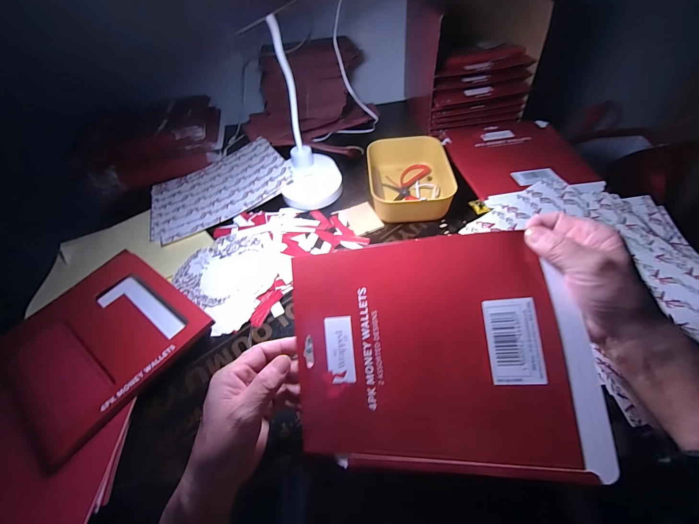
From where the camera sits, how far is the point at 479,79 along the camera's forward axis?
2.071ft

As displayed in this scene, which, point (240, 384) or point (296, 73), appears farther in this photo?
point (296, 73)

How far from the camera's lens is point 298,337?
0.321 metres

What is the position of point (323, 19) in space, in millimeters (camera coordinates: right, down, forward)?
(-57, -543, 708)

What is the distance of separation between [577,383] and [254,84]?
34.79 inches

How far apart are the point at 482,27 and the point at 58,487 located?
1007 millimetres

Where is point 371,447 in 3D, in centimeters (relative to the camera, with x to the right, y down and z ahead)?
(2.1, 17.2, 29.3)

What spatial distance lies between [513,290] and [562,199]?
0.282 meters

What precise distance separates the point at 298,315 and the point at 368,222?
27.2cm

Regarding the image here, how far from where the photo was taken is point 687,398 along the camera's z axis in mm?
229

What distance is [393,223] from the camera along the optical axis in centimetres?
54.5

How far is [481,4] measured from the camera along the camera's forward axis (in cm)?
66.4

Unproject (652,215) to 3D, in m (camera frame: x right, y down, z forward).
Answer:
(0.440, -0.067, 0.459)

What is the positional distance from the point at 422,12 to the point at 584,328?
76.3 cm

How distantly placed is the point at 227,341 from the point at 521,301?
1.184 ft

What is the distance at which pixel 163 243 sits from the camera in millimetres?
561

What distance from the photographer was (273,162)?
0.647 meters

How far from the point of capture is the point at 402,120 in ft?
2.987

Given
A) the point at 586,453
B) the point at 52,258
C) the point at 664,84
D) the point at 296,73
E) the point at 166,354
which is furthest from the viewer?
the point at 664,84

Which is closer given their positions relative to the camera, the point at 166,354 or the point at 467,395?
the point at 467,395

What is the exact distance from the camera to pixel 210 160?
71.4 centimetres

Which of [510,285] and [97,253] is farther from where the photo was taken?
[97,253]

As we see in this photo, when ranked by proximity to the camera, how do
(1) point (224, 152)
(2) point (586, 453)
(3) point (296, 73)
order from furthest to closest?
1. (1) point (224, 152)
2. (3) point (296, 73)
3. (2) point (586, 453)
